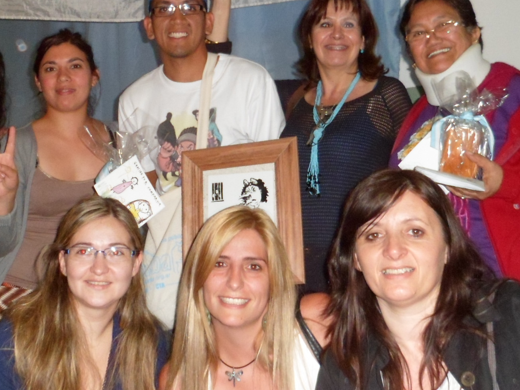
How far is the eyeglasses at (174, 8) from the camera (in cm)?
202.0
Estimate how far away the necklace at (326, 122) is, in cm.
214.0
